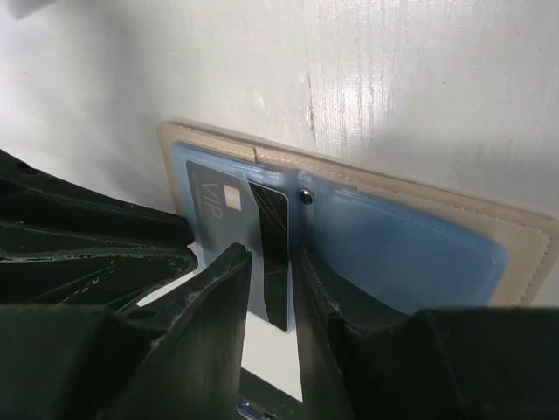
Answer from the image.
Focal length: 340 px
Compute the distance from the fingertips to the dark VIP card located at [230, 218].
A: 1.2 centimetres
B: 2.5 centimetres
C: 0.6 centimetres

B

